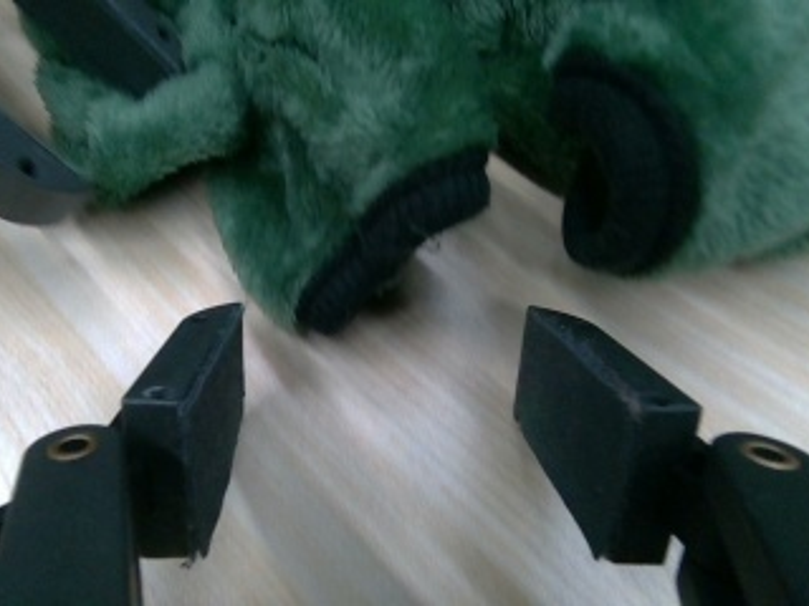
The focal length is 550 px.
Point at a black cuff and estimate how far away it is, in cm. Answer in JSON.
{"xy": [441, 195], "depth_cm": 9.4}
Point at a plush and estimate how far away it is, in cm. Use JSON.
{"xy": [322, 107], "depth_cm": 10.0}
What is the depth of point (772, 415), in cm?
10.8
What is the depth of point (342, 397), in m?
0.112
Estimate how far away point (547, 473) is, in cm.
9.3
